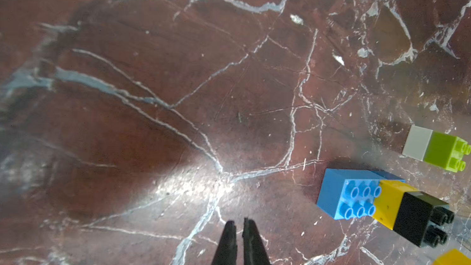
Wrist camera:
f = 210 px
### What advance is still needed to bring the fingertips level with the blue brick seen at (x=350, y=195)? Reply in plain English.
Counting only the direction the gripper points, the blue brick seen at (x=350, y=195) is ahead of the jaw tips by 5.6 centimetres.

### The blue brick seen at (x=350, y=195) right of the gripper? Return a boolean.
True

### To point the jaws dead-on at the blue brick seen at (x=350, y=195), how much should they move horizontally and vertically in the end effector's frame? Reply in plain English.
The in-plane displacement from the gripper axis to the blue brick seen at (x=350, y=195) amounts to 8.7 centimetres right and 4.3 centimetres down.

